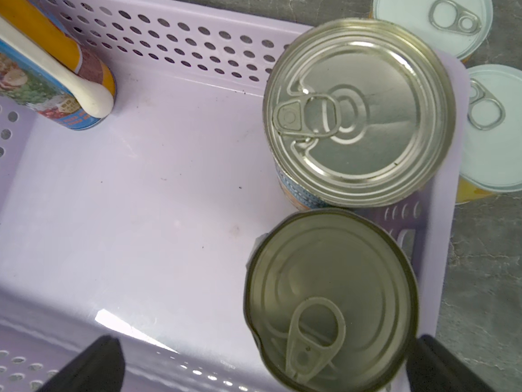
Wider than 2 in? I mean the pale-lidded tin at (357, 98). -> yes
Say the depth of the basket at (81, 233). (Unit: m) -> around 0.254 m
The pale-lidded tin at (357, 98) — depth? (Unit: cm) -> around 13.9 cm
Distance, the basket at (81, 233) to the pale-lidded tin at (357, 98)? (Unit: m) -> around 0.239 m
